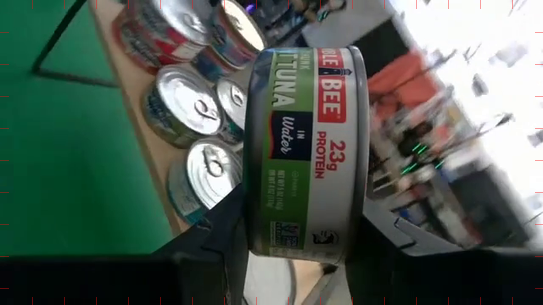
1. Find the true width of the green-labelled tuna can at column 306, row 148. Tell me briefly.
I'd estimate 3.5 cm.
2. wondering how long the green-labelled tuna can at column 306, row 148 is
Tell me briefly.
Best guess, 7.0 cm.
